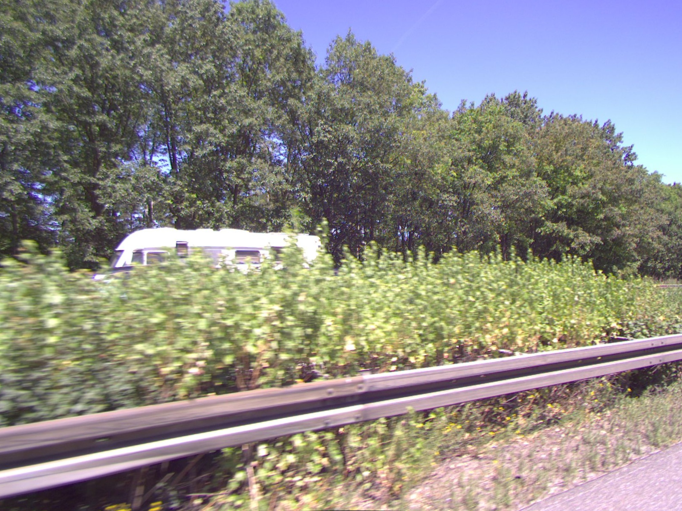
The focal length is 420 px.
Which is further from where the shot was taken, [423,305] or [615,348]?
[615,348]

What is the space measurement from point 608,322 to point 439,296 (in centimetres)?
262

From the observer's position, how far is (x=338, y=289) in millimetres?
2806

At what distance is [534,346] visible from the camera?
422 cm

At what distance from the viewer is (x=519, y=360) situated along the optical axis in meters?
3.51

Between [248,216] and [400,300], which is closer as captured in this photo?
[400,300]

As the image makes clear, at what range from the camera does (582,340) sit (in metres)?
4.43

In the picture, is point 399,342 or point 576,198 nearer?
point 399,342

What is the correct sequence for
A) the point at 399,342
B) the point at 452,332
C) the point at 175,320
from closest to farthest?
the point at 175,320 < the point at 399,342 < the point at 452,332

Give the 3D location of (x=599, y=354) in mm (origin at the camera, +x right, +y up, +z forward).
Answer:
(2668, -982, 4219)

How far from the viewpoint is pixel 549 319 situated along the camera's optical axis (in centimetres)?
433

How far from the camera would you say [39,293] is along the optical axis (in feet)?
8.47

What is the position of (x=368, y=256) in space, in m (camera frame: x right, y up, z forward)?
(0.28, -0.01, 4.19)

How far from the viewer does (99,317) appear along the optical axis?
2546mm

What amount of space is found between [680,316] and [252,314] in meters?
6.11

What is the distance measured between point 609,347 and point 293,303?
343cm

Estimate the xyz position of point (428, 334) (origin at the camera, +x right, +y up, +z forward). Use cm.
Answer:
(70, -60, 331)

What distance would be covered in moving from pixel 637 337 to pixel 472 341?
219cm

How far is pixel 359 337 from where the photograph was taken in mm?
2911

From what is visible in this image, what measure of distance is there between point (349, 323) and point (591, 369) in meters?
2.73

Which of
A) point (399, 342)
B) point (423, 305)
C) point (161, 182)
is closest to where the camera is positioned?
point (399, 342)

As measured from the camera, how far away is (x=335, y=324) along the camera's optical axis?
9.36 feet

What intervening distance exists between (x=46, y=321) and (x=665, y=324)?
6.44 m
